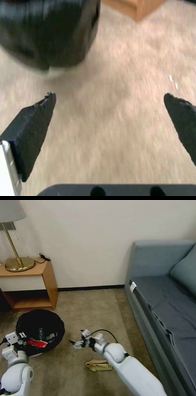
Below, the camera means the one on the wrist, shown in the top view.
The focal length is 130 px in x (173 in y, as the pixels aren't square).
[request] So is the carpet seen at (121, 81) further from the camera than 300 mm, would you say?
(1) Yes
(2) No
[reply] (1) Yes
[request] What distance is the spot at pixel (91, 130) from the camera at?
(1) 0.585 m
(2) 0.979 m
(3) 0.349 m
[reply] (3) 0.349 m
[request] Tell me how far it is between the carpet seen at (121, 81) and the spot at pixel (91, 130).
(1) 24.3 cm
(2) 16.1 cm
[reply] (2) 16.1 cm
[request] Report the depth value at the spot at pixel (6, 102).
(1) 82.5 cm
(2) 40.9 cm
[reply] (2) 40.9 cm
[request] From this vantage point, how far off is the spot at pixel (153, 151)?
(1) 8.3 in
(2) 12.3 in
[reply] (2) 12.3 in
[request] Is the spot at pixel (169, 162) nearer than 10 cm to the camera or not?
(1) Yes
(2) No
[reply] (2) No
